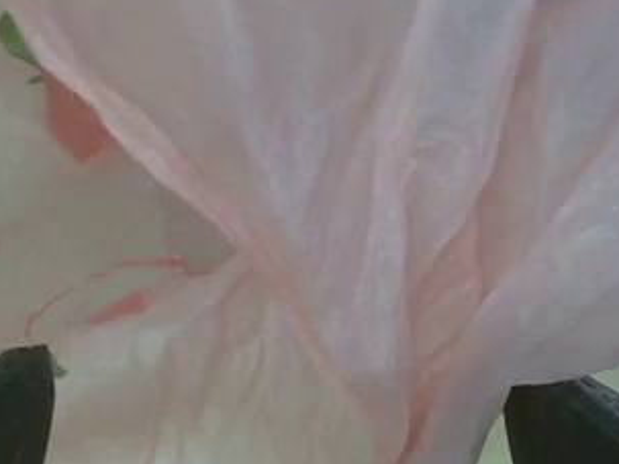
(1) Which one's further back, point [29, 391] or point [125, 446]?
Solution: point [125, 446]
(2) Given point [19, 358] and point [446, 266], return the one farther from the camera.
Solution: point [446, 266]
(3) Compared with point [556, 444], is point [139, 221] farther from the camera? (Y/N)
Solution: Y
